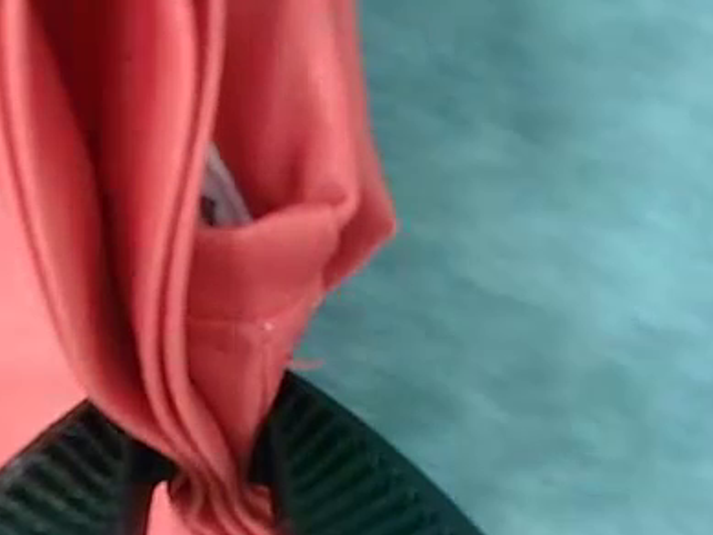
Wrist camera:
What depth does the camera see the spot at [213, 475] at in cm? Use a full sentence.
The spot at [213, 475] is at a depth of 11.9 cm.
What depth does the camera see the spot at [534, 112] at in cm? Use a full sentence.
The spot at [534, 112] is at a depth of 14.9 cm.
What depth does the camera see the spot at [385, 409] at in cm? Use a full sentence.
The spot at [385, 409] is at a depth of 16.9 cm.
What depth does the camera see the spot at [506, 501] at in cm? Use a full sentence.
The spot at [506, 501] is at a depth of 18.0 cm.
